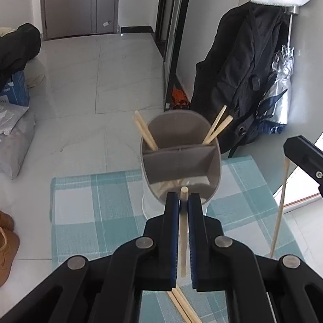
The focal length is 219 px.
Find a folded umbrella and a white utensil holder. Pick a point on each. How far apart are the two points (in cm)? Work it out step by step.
Folded umbrella: pixel (279, 96), depth ≈ 47.2 cm
White utensil holder: pixel (211, 184), depth ≈ 30.8 cm
Offset across the image ≈ 25.8 cm
Depth offset = 47.2 − 30.8 = 16.4 cm
Distance = √(offset across the image² + depth offset²) = √(25.8² + 16.4²) = 30.6 cm
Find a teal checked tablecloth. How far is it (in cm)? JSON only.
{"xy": [90, 209], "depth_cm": 36.1}
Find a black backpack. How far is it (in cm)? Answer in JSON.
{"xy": [238, 82], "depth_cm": 49.1}
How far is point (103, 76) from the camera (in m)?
1.442
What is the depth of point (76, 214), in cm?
34.8
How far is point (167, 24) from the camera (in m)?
1.794
